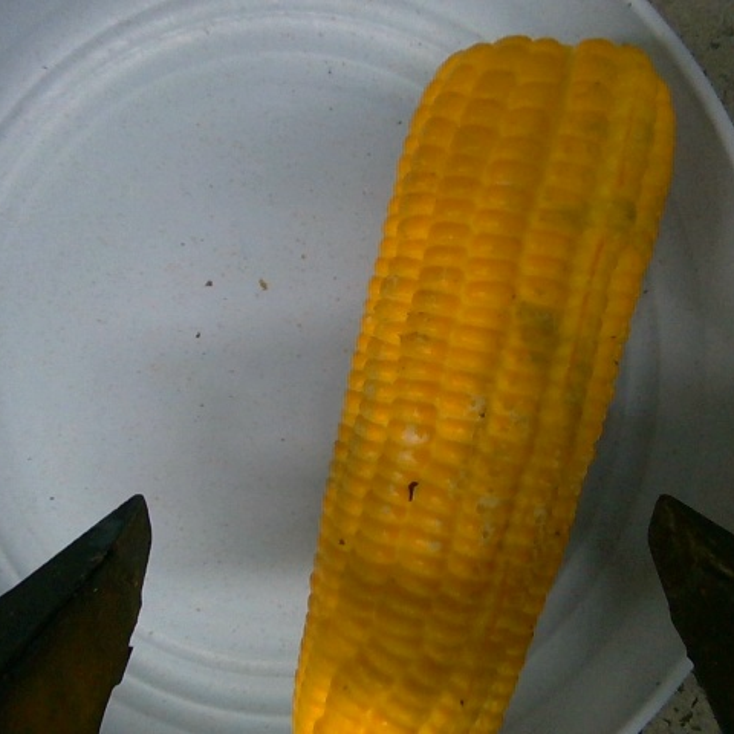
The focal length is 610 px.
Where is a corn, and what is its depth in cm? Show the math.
Position in the image: (519, 236)
Edges: (353, 362), (602, 424)
Apparent size = √((602 - 353)² + (424 - 362)²) = 257 px
True size ≈ 4.4 cm
Distance = focal length × true size / apparent size = 610 × 4.4 / 257 = 10.4 cm
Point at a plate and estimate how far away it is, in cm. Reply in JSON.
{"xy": [118, 202], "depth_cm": 15.4}
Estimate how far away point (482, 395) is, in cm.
9.6
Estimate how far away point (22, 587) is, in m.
0.077
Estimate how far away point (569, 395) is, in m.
0.097
